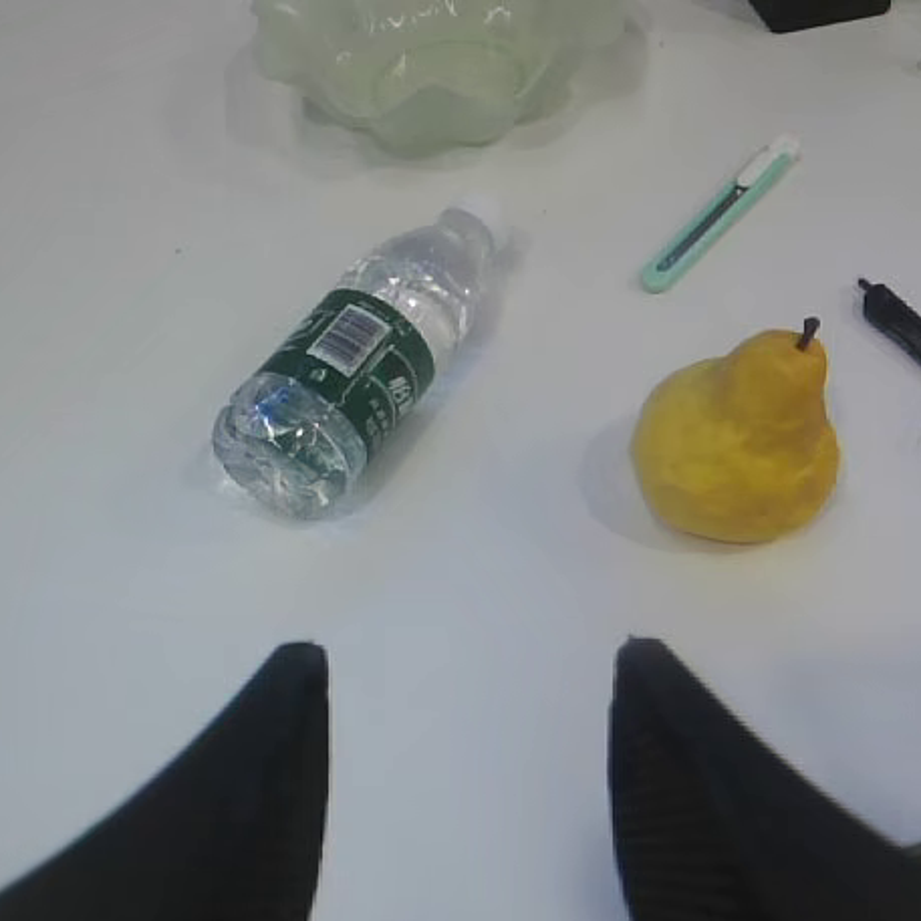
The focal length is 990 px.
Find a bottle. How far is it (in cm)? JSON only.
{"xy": [299, 432], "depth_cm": 38.1}
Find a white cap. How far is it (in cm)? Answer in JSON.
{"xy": [482, 206], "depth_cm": 46.4}
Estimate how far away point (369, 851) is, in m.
0.334
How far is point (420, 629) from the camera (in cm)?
38.1
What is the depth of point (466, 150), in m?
0.562
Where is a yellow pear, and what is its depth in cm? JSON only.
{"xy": [734, 438], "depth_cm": 34.7}
